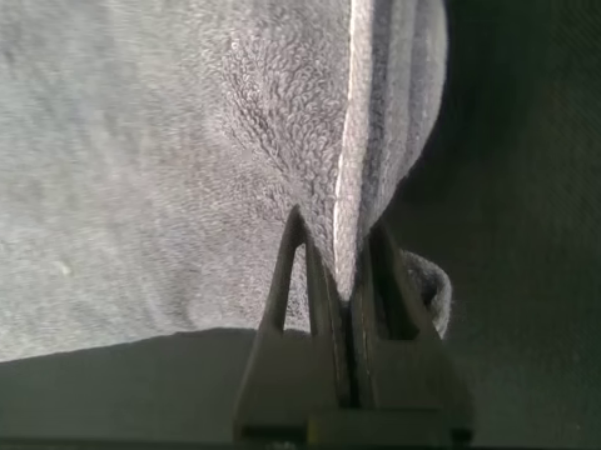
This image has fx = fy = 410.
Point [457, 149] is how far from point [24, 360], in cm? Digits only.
29.6

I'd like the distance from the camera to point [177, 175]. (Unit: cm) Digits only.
19.5

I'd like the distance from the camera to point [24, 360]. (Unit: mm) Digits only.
268

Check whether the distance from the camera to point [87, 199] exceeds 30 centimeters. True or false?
false

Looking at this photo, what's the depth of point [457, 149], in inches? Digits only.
6.7

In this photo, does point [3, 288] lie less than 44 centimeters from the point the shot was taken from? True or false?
true

